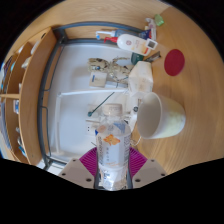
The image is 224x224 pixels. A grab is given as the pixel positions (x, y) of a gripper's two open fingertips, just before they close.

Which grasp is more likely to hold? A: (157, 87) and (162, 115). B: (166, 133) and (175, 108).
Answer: A

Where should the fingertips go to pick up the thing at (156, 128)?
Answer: [[165, 141], [168, 92]]

